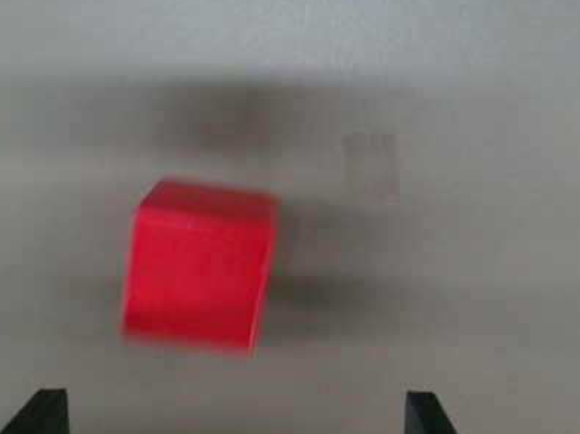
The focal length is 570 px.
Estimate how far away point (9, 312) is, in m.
0.263
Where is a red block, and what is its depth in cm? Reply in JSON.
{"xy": [199, 239], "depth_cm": 19.8}
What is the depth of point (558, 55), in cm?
24.0
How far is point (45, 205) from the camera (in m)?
0.251
